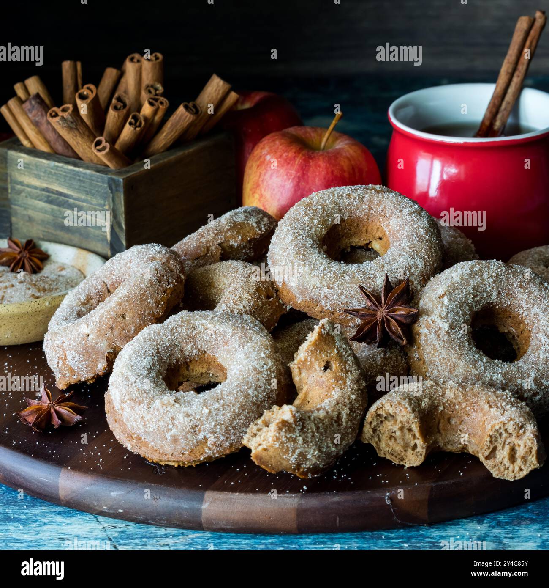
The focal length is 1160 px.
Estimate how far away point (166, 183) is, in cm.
64.0
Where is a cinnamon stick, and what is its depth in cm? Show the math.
Position in the image: (505, 73)
Edges: (481, 136), (528, 16)
Apparent span = sqrt((528 - 481)**2 + (136 - 16)**2) = 129 px
Actual span ~ 6.9 cm
Distance from the camera = focal length * actual span / apparent span = 1160 * 6.9 / 129 = 62.0 cm
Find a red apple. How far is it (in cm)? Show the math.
Position in the image: (303, 166)
Edges: (243, 182), (369, 152)
Apparent span = sqrt((369 - 243)**2 + (182 - 152)**2) = 130 px
Actual span ~ 7.2 cm
Distance from the camera = focal length * actual span / apparent span = 1160 * 7.2 / 130 = 64.2 cm
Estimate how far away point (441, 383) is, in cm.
48.6
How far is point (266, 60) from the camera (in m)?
0.861
